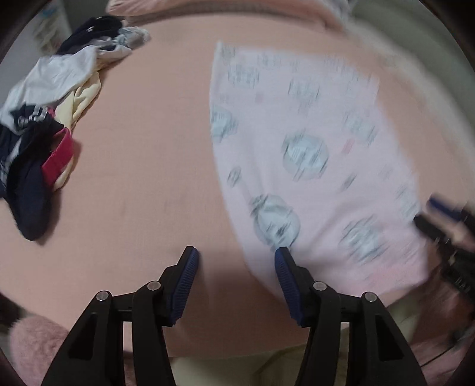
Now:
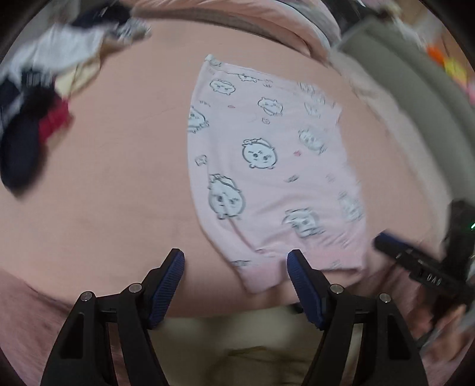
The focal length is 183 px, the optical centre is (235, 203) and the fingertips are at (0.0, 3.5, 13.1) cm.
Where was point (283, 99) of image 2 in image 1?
[314, 83]
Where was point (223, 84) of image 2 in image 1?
[242, 76]
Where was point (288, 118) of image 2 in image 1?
[325, 104]
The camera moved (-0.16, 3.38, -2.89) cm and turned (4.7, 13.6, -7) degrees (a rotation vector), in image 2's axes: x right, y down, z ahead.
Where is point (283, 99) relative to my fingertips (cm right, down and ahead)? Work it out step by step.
In image 1: (314, 83)
Lens distortion: too large to triangulate
Depth by eye ≈ 26.1 cm
Right of the camera ≈ 7.9 cm
Down from the camera ≈ -17.0 cm
Offset = (right, down, depth) - fingertips = (7.9, -17.0, 26.1) - (0.0, 3.5, 13.1) = (7.9, -20.5, 13.0) cm
If I closed now, would that point be between the fingertips? no
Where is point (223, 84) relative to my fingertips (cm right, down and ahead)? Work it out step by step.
In image 1: (242, 76)
Lens distortion: too large to triangulate
Depth by eye ≈ 23.6 cm
Right of the camera ≈ -1.8 cm
Down from the camera ≈ -18.0 cm
Offset = (right, down, depth) - fingertips = (-1.8, -18.0, 23.6) - (0.0, 3.5, 13.1) = (-1.8, -21.5, 10.5) cm
If I closed now, would that point be between the fingertips? no
